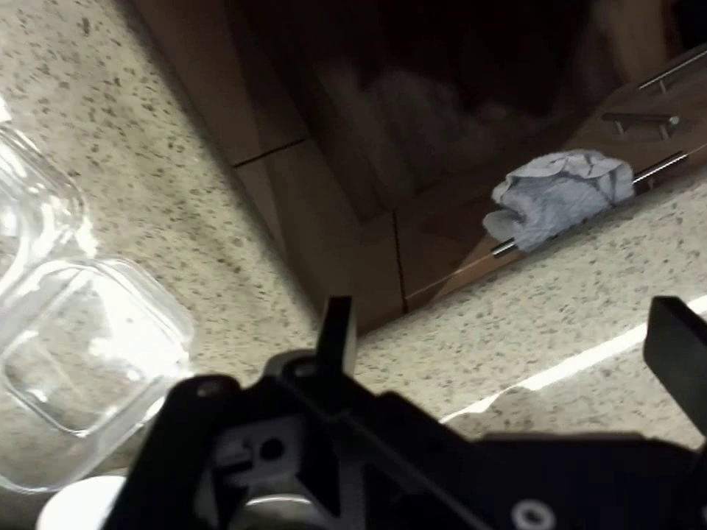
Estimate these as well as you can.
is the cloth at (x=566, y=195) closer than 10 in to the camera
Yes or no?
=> No
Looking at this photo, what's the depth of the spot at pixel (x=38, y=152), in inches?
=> 17.1 in
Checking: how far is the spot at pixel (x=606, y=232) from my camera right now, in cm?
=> 42.8 cm
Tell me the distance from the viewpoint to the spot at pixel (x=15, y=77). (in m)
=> 0.422 m
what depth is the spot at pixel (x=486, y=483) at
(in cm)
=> 7.3 cm
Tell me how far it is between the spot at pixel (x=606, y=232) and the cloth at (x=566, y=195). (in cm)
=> 8.4 cm
